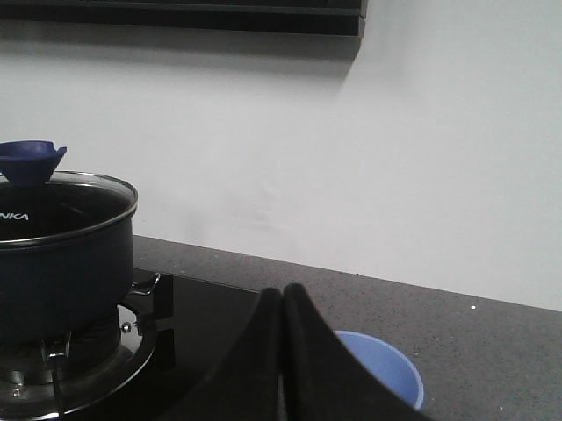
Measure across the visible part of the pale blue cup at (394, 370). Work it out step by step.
Actual size ≈ 6.3 cm
Edges: (351, 331), (424, 397)
Size in pixels = √((424 − 351)² + (397 − 331)²) = 98 px
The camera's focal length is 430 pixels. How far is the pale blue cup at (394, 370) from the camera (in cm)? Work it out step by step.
Distance from the camera = focal length × actual size ÷ size in pixels = 430 × 6.3 ÷ 98 = 27.6 cm
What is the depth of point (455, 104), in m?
0.50
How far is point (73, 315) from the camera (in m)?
0.32
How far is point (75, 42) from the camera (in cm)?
59.8
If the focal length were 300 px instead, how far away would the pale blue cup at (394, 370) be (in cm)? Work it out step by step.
Distance from the camera = focal length × actual size ÷ size in pixels = 300 × 6.3 ÷ 98 = 19.3 cm
